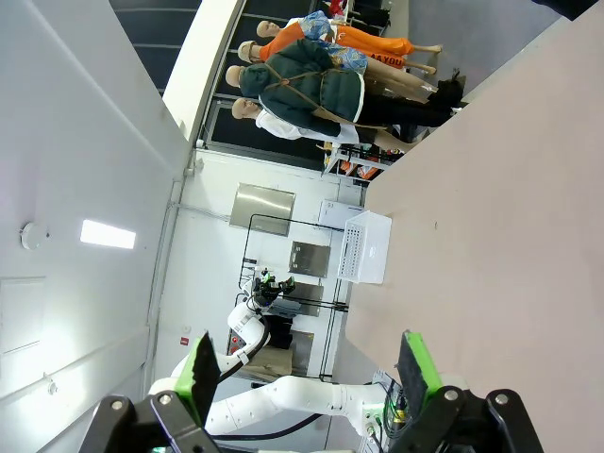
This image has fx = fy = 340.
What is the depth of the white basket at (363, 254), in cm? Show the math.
Real size: about 19.6 cm
Edges: (359, 281), (370, 211)
Size in pixels = sqrt((370 - 359)^2 + (281 - 211)^2) = 71 px
Distance = focal length * real size / size in pixels = 340 * 19.6 / 71 = 93.9 cm
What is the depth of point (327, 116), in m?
2.127
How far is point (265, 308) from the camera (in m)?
1.243
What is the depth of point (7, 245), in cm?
129.6
